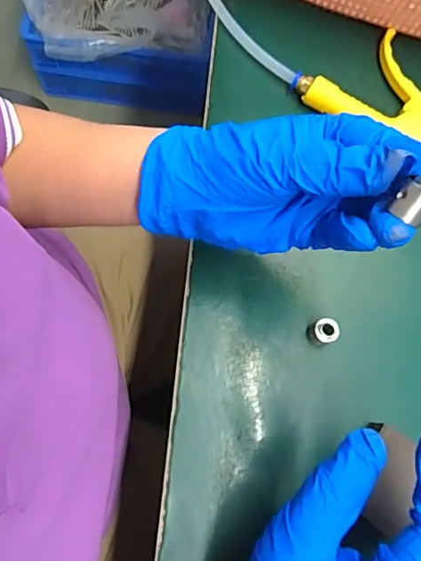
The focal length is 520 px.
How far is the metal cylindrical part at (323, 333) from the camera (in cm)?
34.0
